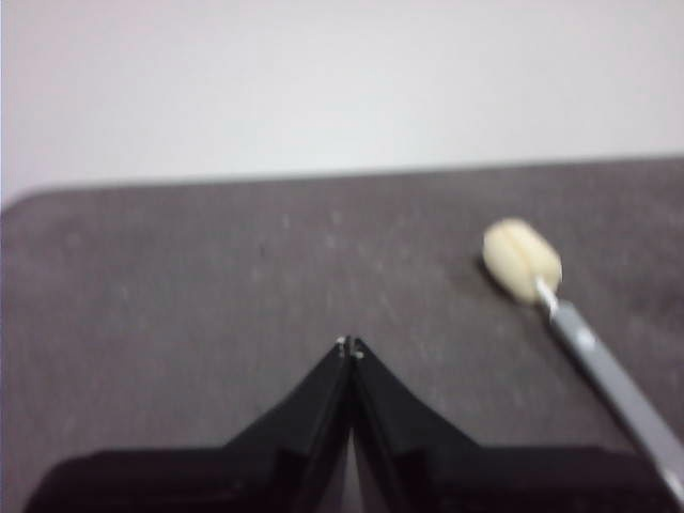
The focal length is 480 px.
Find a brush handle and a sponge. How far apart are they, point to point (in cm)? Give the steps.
Brush handle: at (656, 438), depth ~ 27.6 cm
Sponge: at (518, 257), depth ~ 42.0 cm
Offset in the image plane ~ 10.7 cm
Depth offset = 42.0 - 27.6 = 14.4 cm
Straight-line distance = sqrt(offset in the image plane**2 + depth offset**2) = sqrt(10.7**2 + 14.4**2) = 17.9 cm
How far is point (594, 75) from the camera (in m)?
0.760
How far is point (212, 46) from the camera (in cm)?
66.4
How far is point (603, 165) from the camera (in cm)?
79.6
